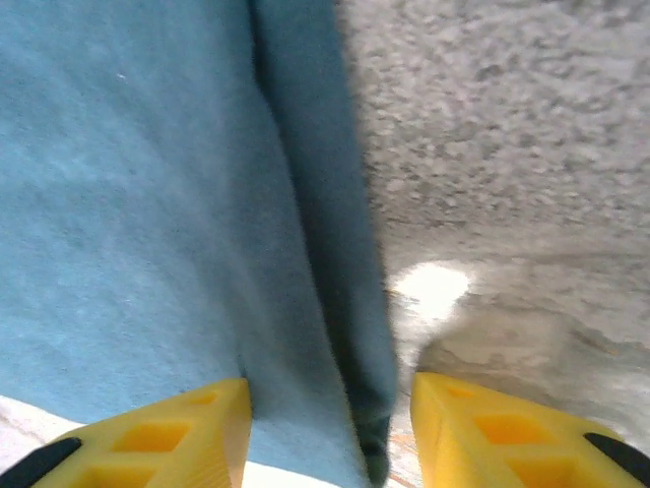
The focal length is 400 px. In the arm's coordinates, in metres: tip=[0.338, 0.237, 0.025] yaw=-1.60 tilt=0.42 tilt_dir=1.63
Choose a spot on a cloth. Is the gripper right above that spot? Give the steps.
Cloth: pixel (188, 244)
Going straight down, the gripper lands at: (330, 394)
Gap right in the picture ≈ -0.035 m
Gap up in the picture ≈ 0.032 m
Picture right, in the arm's axes = (cos(yaw), sin(yaw)) = (cos(-1.60), sin(-1.60)) = (-0.029, -1.000)
Picture up, in the arm's axes = (-sin(yaw), cos(yaw)) = (1.000, -0.029)
Move = gap right × picture right + gap up × picture up = -0.035 × (-0.029, -1.000) + 0.032 × (1.000, -0.029) = (0.033, 0.034) m
Target = tip + move = (0.338, 0.237) + (0.033, 0.034) = (0.371, 0.271) m
Distance to move = √(0.033² + 0.034²) = 0.047 m
Lined up (within 0.02 m)? 0.047 ≥ 0.02, so no
